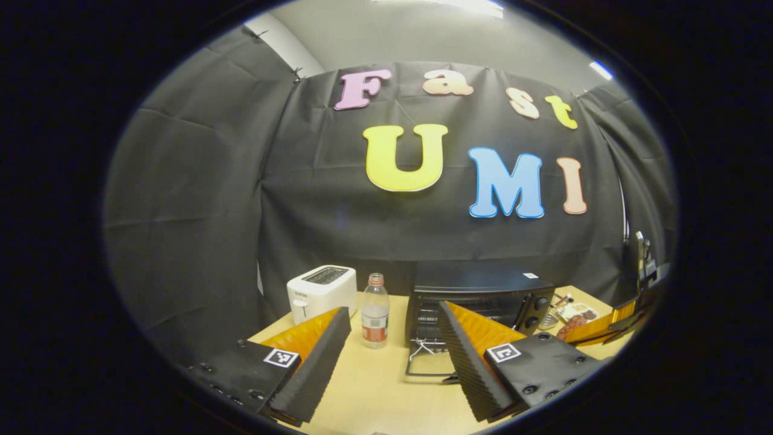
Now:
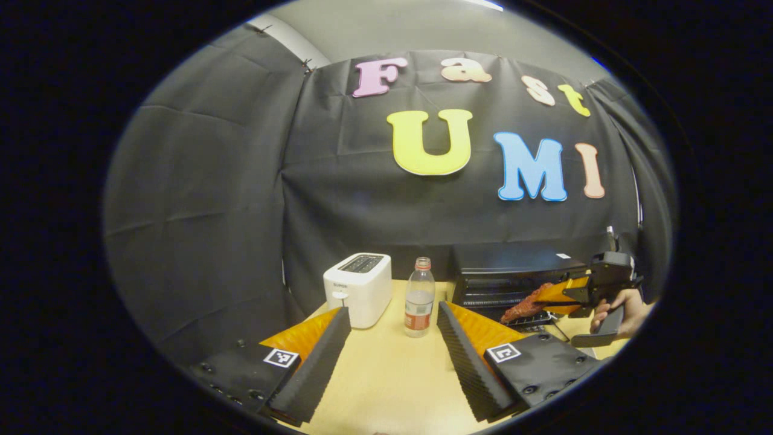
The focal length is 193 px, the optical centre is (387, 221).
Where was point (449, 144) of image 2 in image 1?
[421, 160]
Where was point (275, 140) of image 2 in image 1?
[257, 150]
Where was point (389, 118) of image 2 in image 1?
[365, 133]
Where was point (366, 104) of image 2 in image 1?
[346, 117]
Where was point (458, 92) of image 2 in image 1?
[437, 105]
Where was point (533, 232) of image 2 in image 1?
[506, 249]
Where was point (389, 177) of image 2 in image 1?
[361, 192]
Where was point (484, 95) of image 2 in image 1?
[464, 109]
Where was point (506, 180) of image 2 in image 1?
[478, 197]
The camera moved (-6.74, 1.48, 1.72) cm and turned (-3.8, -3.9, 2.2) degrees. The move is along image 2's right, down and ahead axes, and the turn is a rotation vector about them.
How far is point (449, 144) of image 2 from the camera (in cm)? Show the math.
In image 1: (421, 160)
Lens distortion: too large to triangulate
Estimated depth ≈ 69.1 cm
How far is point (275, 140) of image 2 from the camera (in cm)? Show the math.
In image 1: (257, 150)
Lens distortion: too large to triangulate
Estimated depth ≈ 68.6 cm
